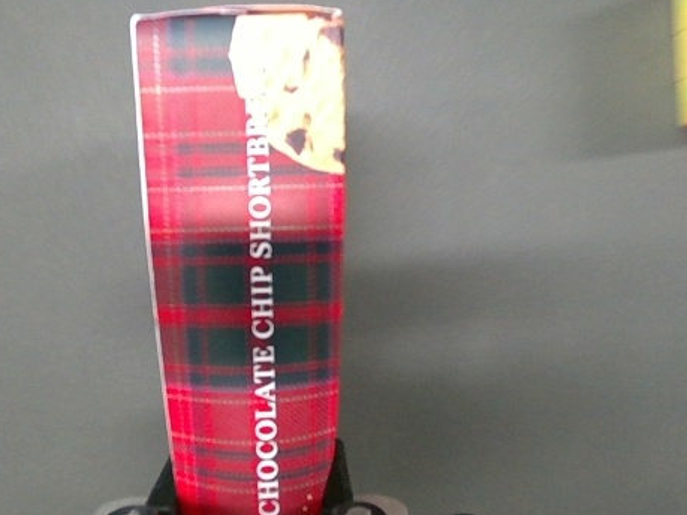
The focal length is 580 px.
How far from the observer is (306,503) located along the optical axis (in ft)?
0.39

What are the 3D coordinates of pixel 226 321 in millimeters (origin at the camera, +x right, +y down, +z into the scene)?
(-22, 12, 106)

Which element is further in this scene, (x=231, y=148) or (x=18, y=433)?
(x=18, y=433)

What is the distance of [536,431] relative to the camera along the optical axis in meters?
0.25

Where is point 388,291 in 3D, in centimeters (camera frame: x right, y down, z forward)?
(1.8, 1.4, 24.1)

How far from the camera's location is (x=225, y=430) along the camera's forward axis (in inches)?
4.39

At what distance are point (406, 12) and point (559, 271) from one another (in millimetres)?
119

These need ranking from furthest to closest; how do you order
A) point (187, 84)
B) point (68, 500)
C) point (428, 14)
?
point (68, 500)
point (428, 14)
point (187, 84)

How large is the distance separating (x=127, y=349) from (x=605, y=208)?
0.20 m

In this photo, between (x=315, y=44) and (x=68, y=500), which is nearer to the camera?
(x=315, y=44)

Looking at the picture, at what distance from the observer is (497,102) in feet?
0.76

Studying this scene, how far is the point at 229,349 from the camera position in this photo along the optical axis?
0.353 feet

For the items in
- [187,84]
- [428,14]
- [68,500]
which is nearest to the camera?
[187,84]

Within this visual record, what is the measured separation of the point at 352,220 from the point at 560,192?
8.3 centimetres

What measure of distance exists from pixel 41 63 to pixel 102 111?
3.1 centimetres

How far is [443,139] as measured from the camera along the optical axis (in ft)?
0.77

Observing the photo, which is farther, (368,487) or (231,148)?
(368,487)

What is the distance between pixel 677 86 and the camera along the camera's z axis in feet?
0.77

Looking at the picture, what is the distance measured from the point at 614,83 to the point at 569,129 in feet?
0.08

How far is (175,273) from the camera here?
105 mm

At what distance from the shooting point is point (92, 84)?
0.746 ft

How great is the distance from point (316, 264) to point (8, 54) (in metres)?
0.19

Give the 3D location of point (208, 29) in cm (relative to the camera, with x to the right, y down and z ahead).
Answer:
(-2.2, -3.7, 9.4)
